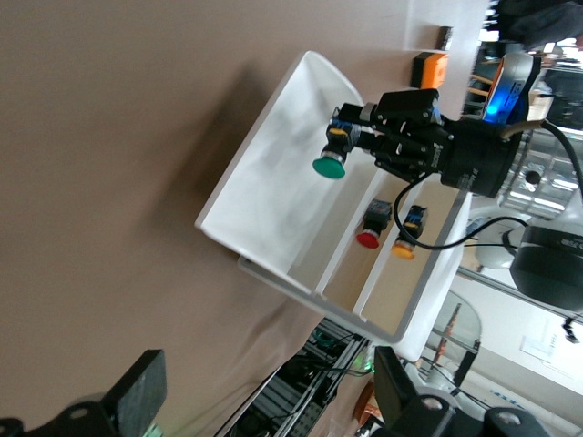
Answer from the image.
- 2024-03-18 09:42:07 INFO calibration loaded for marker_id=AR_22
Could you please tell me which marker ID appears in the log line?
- The marker ID in the log line is AR_22.
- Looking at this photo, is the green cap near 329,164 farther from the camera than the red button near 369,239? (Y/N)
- N
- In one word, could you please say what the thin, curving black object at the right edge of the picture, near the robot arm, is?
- Cable
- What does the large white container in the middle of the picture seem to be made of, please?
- Smooth white plastic
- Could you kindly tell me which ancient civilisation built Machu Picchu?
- The Inca civilisation
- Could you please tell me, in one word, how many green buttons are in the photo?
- One
